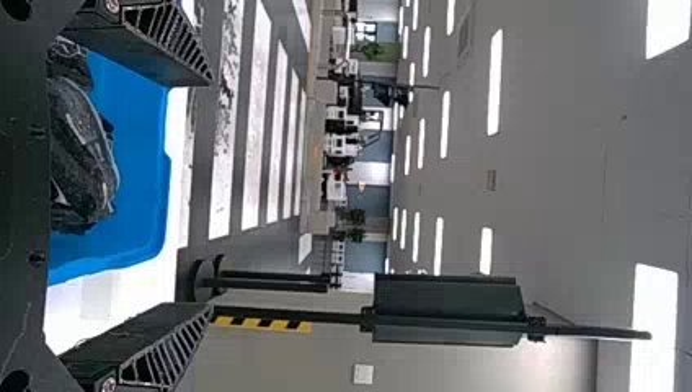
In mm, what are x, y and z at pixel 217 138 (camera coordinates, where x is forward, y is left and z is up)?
(2450, 895, 389)

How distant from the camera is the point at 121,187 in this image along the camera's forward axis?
1.268ft

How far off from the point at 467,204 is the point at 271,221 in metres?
2.64

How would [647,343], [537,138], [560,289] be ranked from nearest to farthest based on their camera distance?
1. [647,343]
2. [560,289]
3. [537,138]

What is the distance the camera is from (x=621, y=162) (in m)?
2.12

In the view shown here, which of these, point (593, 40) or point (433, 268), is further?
point (433, 268)

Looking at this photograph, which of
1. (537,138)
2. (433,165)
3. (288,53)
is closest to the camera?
(537,138)

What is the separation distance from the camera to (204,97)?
2.22 m

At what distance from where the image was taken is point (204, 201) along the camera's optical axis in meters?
2.27

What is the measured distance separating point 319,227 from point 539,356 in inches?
178.10

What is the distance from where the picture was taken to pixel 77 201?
0.27 meters

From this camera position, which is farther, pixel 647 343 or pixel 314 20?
pixel 314 20

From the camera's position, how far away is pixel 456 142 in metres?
5.57

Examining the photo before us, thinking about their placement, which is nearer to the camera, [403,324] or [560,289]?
[403,324]

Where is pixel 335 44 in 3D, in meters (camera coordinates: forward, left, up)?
(7.717, 0.248, 3.268)

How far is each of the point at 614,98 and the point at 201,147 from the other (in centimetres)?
261.5

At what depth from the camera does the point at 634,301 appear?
1.96m

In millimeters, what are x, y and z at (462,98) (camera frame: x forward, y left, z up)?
(5311, -1747, 1436)

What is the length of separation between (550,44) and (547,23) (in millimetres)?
236

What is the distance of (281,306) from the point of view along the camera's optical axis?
2389 millimetres

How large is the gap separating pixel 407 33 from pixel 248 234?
9.20 meters

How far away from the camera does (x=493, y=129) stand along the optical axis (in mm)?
4062

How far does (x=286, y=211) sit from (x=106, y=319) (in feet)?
14.74
